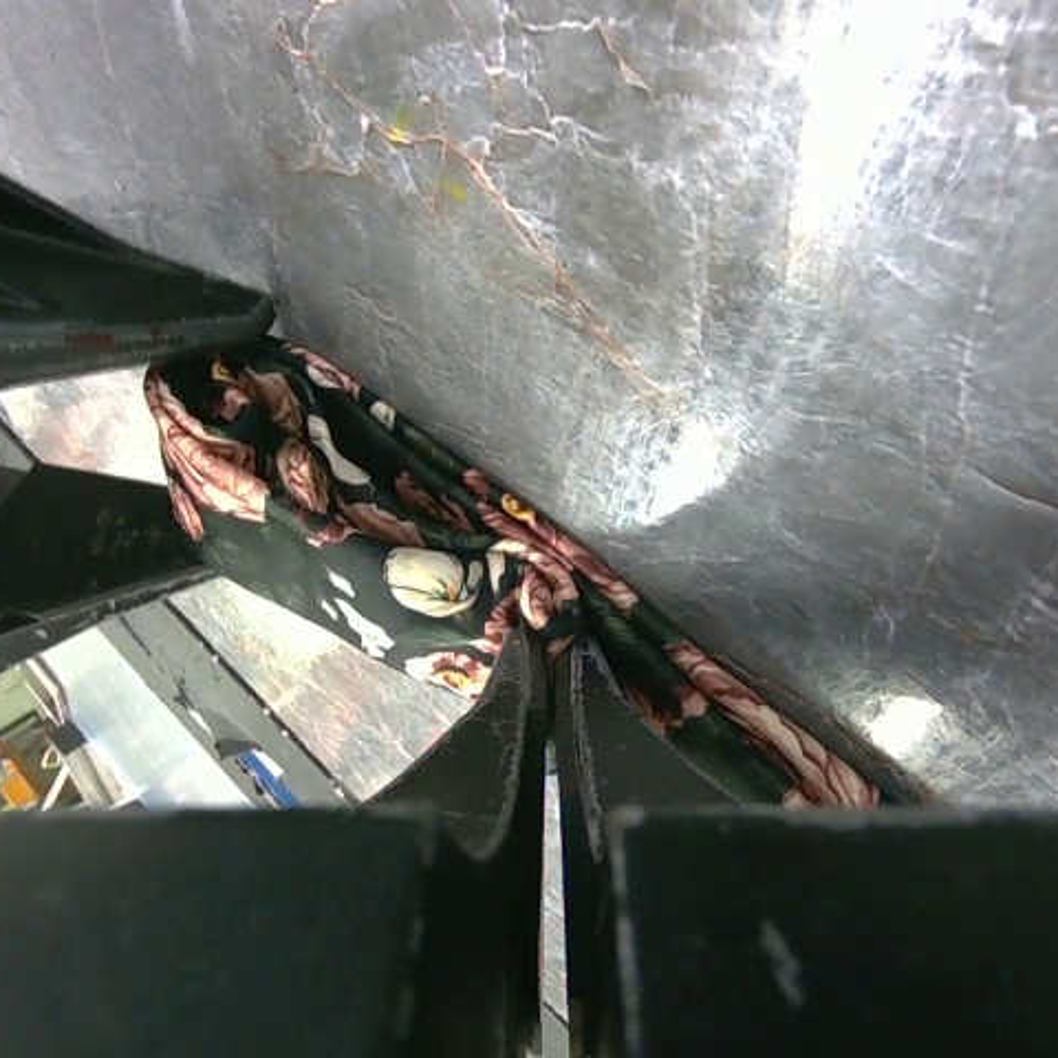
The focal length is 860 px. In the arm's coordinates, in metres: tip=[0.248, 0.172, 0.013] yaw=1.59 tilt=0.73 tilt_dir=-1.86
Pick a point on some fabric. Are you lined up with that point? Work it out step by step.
Fabric: pixel (316, 497)
Spot straight below the gripper: (583, 628)
Gap right in the image ≈ -0.042 m
Gap up in the image ≈ 0.021 m
Image right, in the arm's axes = (cos(yaw), sin(yaw)) = (cos(1.59), sin(1.59)) = (-0.019, 1.000)
Image up, in the arm's axes = (-sin(yaw), cos(yaw)) = (-1.000, -0.019)
Move = gap right * image right + gap up * image up = -0.042 * (-0.019, 1.000) + 0.021 * (-1.000, -0.019) = (-0.020, -0.042) m
Target = tip + move = (0.248, 0.172) + (-0.020, -0.042) = (0.228, 0.130) m
Distance to move = sqrt((-0.020)^2 + (-0.042)^2) = 0.047 m
Lined up (within 0.02 m)? 0.047 >= 0.02, so no
